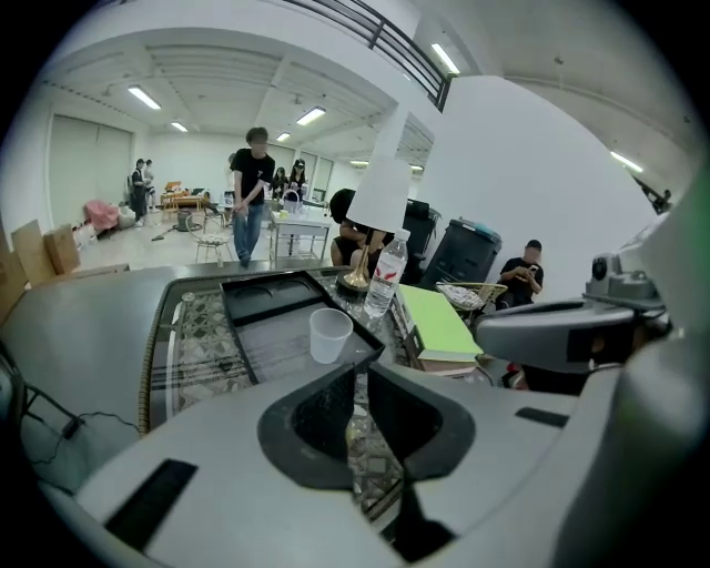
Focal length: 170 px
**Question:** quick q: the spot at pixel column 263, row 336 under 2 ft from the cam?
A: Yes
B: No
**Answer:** A

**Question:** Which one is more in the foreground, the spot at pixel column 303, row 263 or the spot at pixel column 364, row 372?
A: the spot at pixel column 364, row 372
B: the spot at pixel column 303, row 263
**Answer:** A

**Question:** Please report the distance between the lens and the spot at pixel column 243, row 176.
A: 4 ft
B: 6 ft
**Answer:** A

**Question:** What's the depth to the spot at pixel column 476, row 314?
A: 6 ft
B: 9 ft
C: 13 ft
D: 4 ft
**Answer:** A

